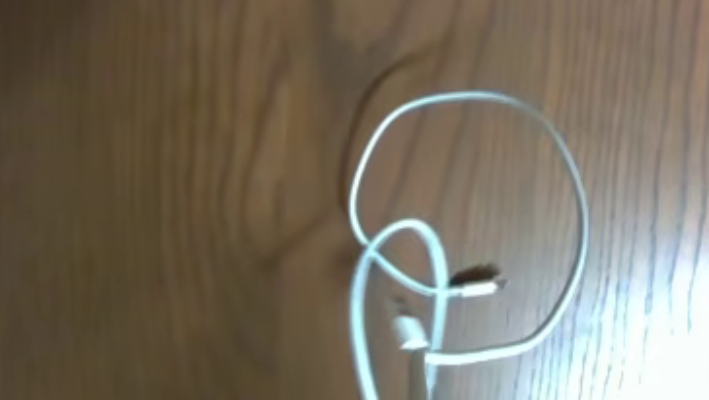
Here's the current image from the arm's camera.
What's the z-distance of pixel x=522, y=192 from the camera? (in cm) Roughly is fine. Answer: 32 cm
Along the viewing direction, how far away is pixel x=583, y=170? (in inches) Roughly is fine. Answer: 13 in
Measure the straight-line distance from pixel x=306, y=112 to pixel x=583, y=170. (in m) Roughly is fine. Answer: 0.14 m
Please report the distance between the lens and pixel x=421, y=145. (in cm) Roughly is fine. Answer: 33 cm
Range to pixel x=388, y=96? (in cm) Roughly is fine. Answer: 32 cm
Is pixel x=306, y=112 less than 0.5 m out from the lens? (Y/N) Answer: Y
